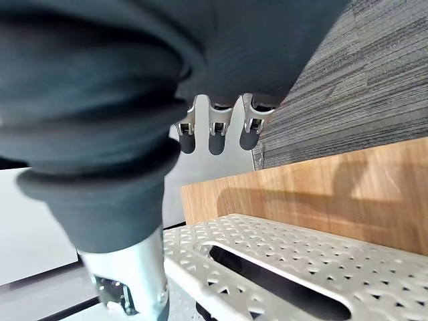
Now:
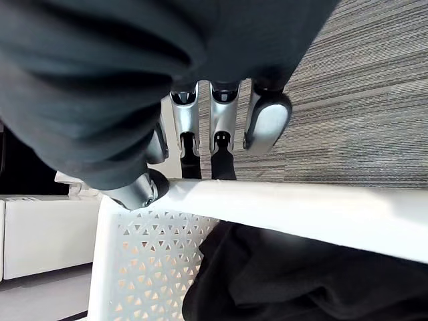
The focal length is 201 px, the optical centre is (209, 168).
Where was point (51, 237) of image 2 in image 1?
hidden
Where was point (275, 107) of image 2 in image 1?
moved
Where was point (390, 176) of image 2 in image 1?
out of view
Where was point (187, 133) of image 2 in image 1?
moved
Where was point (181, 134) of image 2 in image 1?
moved
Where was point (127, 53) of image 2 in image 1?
on the gripper
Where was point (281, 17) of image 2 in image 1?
on the gripper
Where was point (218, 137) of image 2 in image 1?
moved
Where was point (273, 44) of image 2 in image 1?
on the gripper
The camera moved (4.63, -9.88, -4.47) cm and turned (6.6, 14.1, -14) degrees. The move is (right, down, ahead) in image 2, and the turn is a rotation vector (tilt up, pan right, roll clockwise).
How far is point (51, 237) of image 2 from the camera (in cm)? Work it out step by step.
Same point in image 1: hidden, so can't triangulate
Depth: about 44.6 cm
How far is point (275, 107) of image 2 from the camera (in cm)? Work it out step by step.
Same point in image 1: it moved, so can't triangulate
Depth: about 8.7 cm
